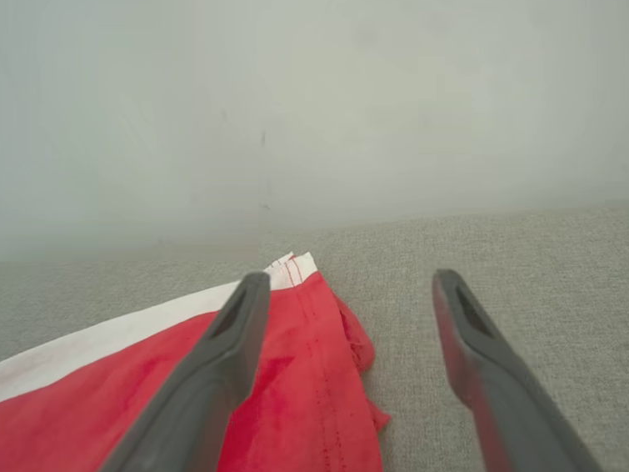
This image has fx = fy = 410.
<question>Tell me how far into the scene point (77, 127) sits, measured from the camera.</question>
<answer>roughly 0.493 m</answer>
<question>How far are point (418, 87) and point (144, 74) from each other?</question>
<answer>roughly 0.277 m</answer>
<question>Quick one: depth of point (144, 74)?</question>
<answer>roughly 0.436 m</answer>
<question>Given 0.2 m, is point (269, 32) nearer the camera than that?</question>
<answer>no</answer>
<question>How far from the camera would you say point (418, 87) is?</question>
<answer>roughly 0.388 m</answer>
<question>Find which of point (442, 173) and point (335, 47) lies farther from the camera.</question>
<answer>point (442, 173)</answer>
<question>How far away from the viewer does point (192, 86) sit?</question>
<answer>roughly 0.434 m</answer>
